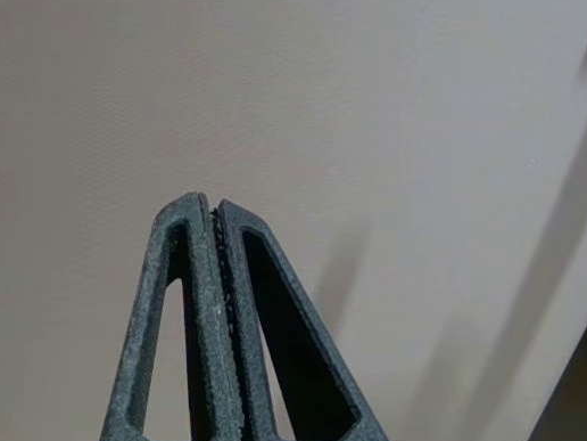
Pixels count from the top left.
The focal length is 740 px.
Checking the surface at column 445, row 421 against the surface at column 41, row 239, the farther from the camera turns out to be the surface at column 445, row 421.
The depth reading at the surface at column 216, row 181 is 0.521 meters.
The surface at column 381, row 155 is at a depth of 0.537 meters.
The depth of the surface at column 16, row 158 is 0.477 meters.
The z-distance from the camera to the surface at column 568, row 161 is 0.575 meters.
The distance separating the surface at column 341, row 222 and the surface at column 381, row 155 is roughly 0.058 meters.
